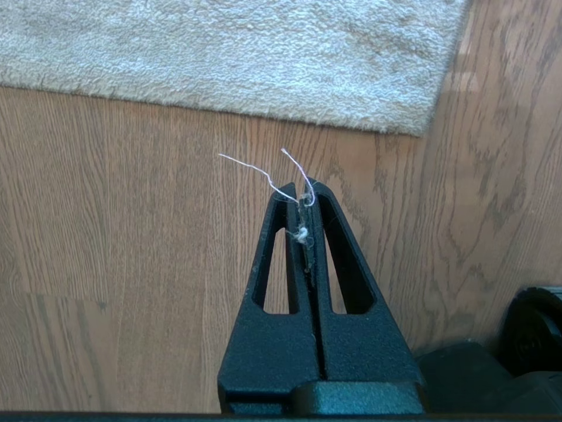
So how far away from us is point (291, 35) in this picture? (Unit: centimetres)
38.3 cm

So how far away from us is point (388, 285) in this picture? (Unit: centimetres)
50.9 cm

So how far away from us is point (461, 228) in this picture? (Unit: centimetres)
47.7 cm

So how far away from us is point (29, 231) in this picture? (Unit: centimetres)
48.2 cm

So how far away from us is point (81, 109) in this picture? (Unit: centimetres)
42.1 cm

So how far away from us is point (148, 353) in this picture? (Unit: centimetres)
55.9 cm

